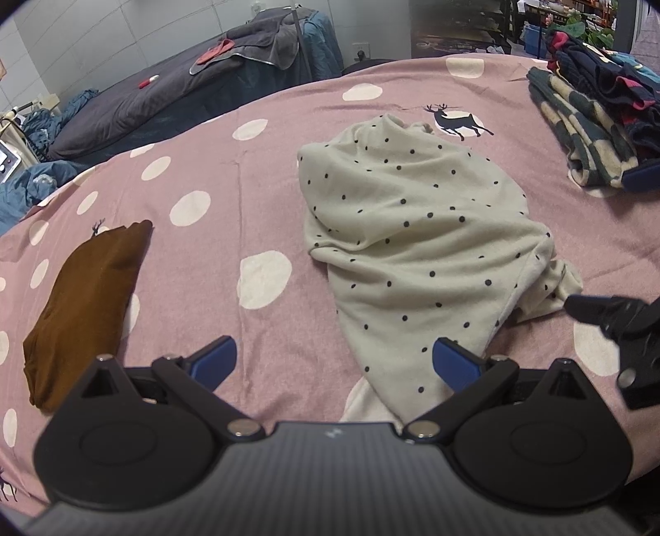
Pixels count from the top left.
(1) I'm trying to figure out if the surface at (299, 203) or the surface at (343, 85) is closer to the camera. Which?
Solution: the surface at (299, 203)
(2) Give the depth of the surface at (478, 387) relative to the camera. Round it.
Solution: 7 centimeters
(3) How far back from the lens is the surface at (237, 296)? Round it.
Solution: 30 centimeters
